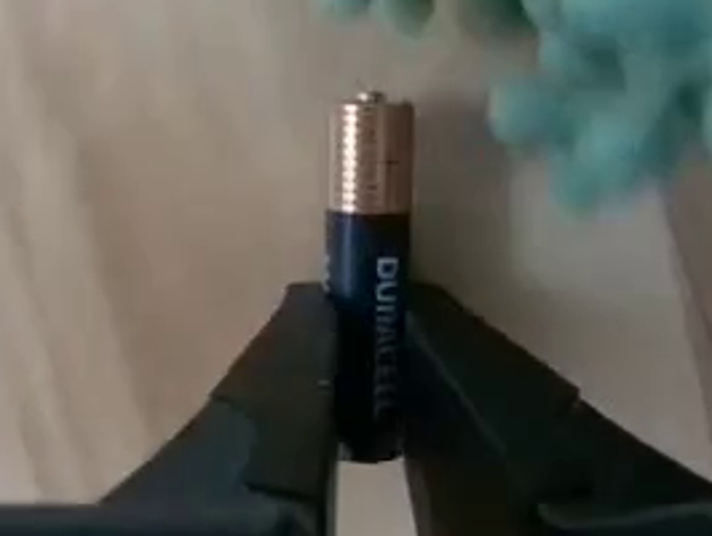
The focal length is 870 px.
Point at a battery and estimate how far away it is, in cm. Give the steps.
Position in the image: (368, 269)
Opposite edges: (361, 459), (373, 92)
Span in the image = √((373 − 361)² + (459 − 92)²) = 367 px
Actual span ≈ 4.2 cm
Distance = focal length × actual span ÷ span in the image = 870 × 4.2 ÷ 367 = 10.0 cm
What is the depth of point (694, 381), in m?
0.114
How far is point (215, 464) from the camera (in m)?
0.063
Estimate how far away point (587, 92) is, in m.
0.098
